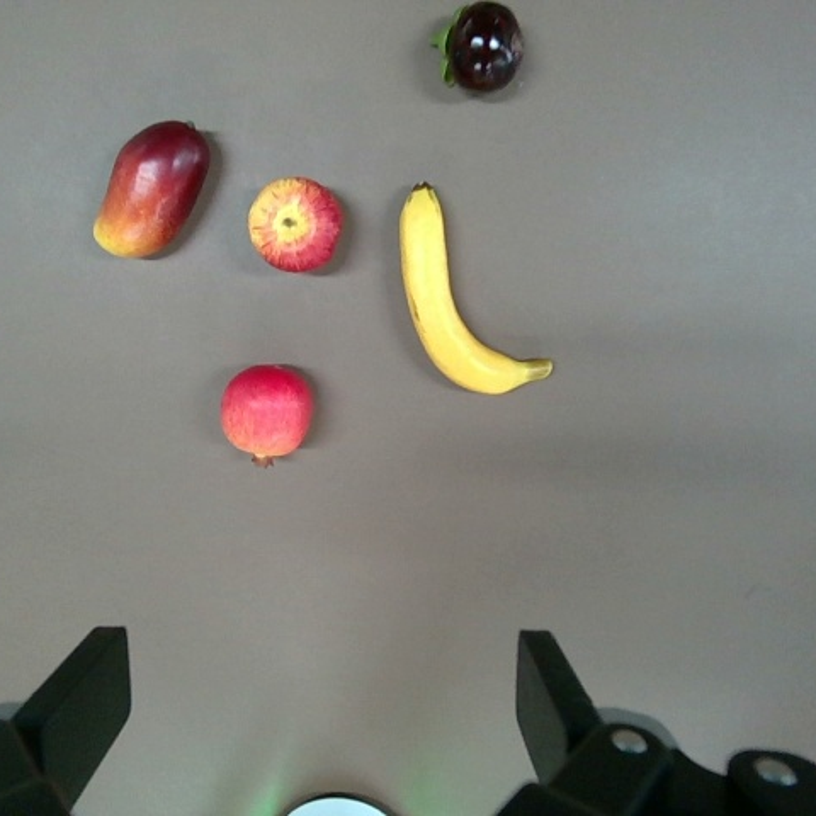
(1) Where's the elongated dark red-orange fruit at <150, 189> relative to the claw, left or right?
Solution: Left!
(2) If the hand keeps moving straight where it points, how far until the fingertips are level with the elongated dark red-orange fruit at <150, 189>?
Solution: That'd be 36.3 centimetres.
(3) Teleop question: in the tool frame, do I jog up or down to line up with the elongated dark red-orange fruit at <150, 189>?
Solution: Move the gripper up.
